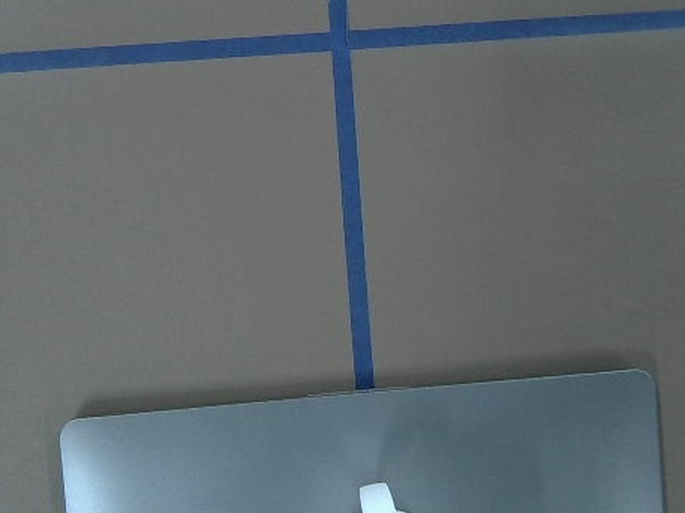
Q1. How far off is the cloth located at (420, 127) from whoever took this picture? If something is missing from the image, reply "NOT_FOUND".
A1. NOT_FOUND

Q2. Please report the distance between the lens and the laptop located at (201, 497). If something is missing from the image, reply "NOT_FOUND".
A2. Approx. 35.6 centimetres

Q3. How far does the camera sit from the surface at (167, 440)?
A3. Approx. 35.4 centimetres

Q4. Give me the range from the camera to the surface at (83, 420).
A4. Approx. 35.0 centimetres

